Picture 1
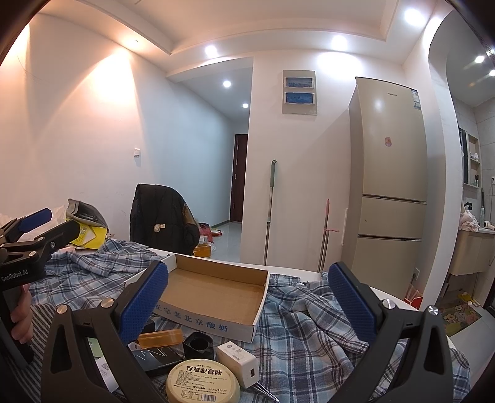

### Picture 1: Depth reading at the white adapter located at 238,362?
approximately 14.5 centimeters

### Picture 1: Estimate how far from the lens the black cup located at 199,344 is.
approximately 18.7 centimeters

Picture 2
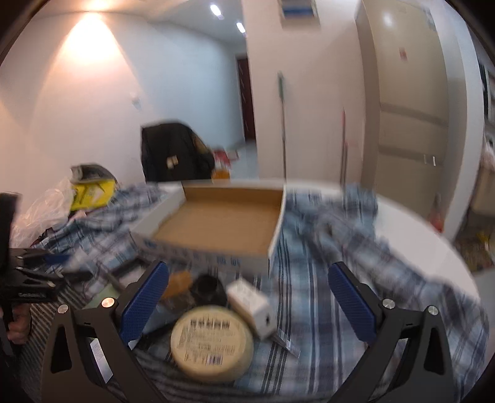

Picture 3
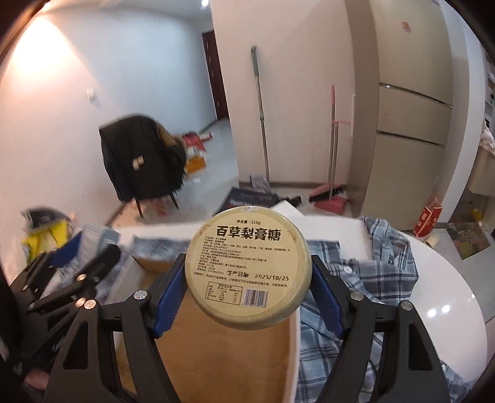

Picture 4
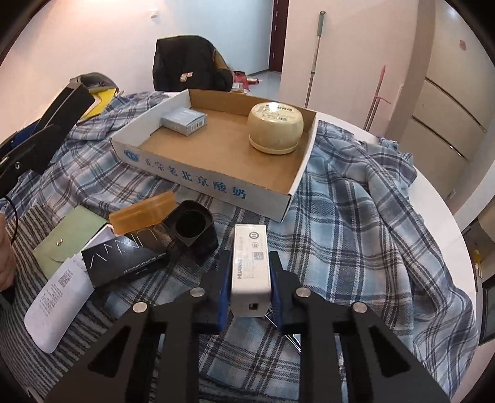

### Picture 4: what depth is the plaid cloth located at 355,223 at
approximately 17.9 centimeters

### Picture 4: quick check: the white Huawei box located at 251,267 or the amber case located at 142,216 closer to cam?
the white Huawei box

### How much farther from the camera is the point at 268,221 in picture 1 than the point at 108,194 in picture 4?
148.2 centimeters

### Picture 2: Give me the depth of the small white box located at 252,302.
approximately 15.4 centimeters

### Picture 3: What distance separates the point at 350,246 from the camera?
approximately 27.0 centimeters

